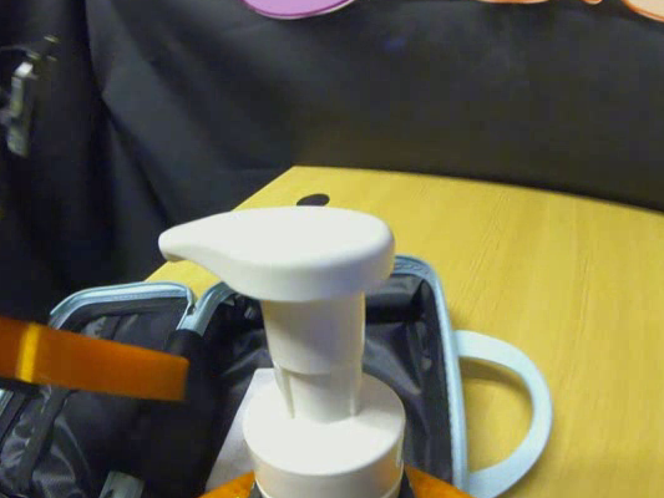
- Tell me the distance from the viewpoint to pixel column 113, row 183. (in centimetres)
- approx. 89.5 cm
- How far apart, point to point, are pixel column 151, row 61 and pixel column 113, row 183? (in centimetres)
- approx. 35.8 cm
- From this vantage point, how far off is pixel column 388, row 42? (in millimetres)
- approx. 543 mm
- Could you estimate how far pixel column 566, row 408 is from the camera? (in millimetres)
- approx. 267 mm
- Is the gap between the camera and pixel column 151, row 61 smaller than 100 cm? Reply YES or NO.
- YES
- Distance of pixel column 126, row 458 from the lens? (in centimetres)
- approx. 21.9 cm
